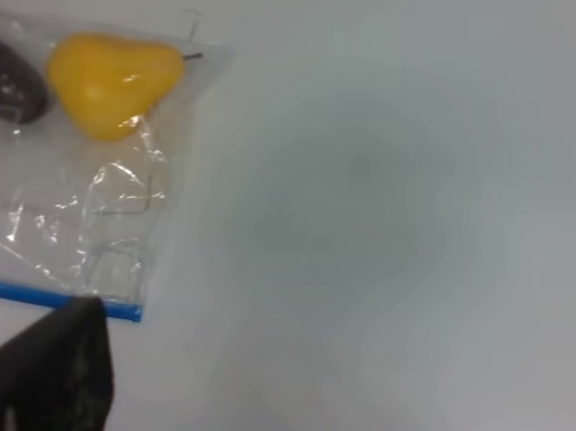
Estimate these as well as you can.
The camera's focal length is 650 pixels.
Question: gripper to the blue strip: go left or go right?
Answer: left

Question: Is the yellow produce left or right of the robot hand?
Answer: left

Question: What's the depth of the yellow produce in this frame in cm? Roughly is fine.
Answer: 47 centimetres

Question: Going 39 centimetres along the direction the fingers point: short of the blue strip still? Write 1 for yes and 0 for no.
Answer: 0

